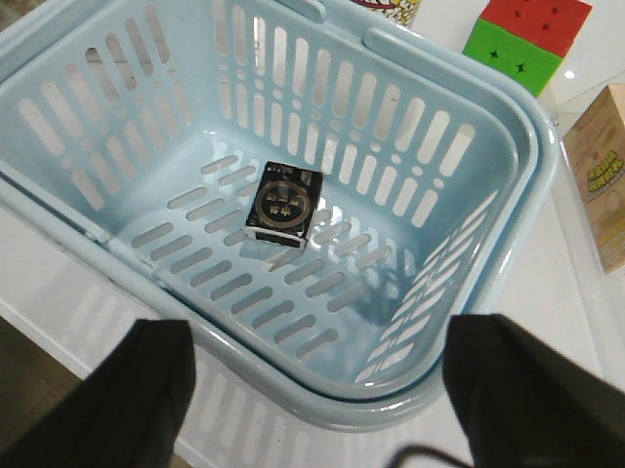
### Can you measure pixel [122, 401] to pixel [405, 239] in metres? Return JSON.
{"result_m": 0.376}

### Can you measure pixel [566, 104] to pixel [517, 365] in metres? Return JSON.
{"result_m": 0.477}

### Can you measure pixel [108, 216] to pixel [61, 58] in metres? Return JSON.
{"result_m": 0.151}

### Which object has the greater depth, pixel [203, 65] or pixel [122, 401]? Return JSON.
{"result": "pixel [203, 65]"}

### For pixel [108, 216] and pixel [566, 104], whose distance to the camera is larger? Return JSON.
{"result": "pixel [566, 104]"}

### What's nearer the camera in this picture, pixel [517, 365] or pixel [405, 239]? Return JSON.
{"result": "pixel [517, 365]"}

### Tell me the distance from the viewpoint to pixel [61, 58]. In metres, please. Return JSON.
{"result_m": 0.311}

